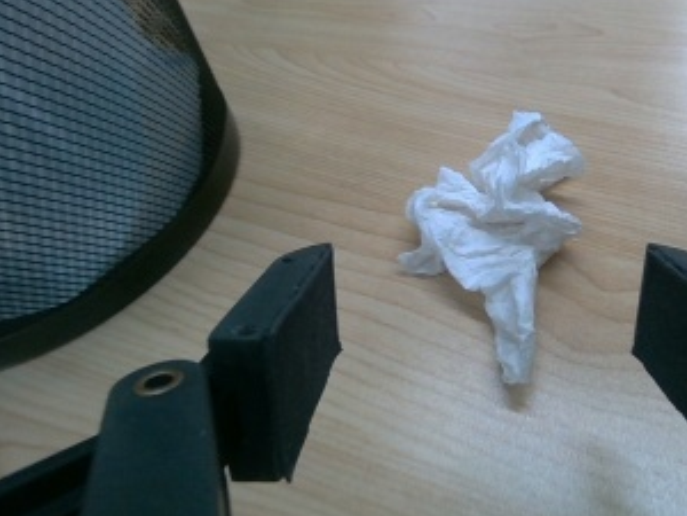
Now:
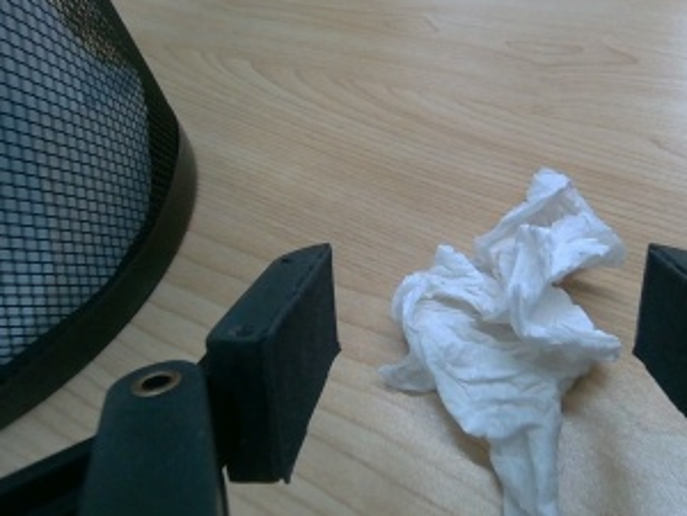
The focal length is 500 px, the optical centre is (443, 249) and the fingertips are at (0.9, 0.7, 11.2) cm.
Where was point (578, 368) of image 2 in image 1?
[550, 245]
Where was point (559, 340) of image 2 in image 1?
[531, 210]
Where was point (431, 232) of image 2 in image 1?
[435, 166]
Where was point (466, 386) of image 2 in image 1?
[464, 259]
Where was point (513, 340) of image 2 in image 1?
[499, 231]
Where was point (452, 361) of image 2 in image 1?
[453, 241]
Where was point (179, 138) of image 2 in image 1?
[226, 111]
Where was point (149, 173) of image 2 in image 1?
[205, 134]
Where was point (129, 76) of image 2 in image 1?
[189, 60]
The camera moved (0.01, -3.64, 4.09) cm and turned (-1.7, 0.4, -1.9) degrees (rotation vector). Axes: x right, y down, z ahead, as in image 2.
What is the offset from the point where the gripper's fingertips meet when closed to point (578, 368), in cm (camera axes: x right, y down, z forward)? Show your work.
In image 1: (550, 245)
Lens distortion: small
With the camera's turn undone = (550, 245) rotated by (1.7, -0.4, 1.9) degrees = (547, 234)
Parallax in y = 234 - 368 = -134 px
Pixels from centre = 234 - 249 = -15 px
Depth = (focal length * move down - pixels from centre * move ahead) / parallax = (500 * (-3.64) - (-15) * 4.09) / (-134) = (-1820 - (-61.35)) / (-134) = -1758.65 / (-134) = 13.1 cm
Right of the camera = (x - centre x) * depth / focal length = (578 - 443) * 13.1 / 500 = 3.5 cm
Down from the camera = (y - centre y) * depth / focal length = (368 - 249) * 13.1 / 500 = 3.1 cm
From the fingertips = (right, down, depth) - fingertips = (3.5, 3.1, 13.1) - (0.9, 0.7, 11.2) = (2.6, 2.4, 1.9) cm
Between the fingers? no
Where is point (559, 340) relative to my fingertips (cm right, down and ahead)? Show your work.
In image 1: (531, 210)
Lens distortion: small
With the camera's turn undone = (531, 210) rotated by (1.7, -0.4, 1.9) degrees = (529, 198)
Parallax in y = 198 - 340 = -142 px
Pixels from centre = 198 - 249 = -51 px
Depth = (focal length * move down - pixels from centre * move ahead) / parallax = (500 * (-3.64) - (-51) * 4.09) / (-142) = (-1820 - (-208.59)) / (-142) = -1611.41 / (-142) = 11.3 cm
Right of the camera = (x - centre x) * depth / focal length = (559 - 443) * 11.3 / 500 = 2.6 cm
Down from the camera = (y - centre y) * depth / focal length = (340 - 249) * 11.3 / 500 = 2.1 cm
From the fingertips = (right, down, depth) - fingertips = (2.6, 2.1, 11.3) - (0.9, 0.7, 11.2) = (1.7, 1.4, 0.1) cm
Between the fingers? maybe
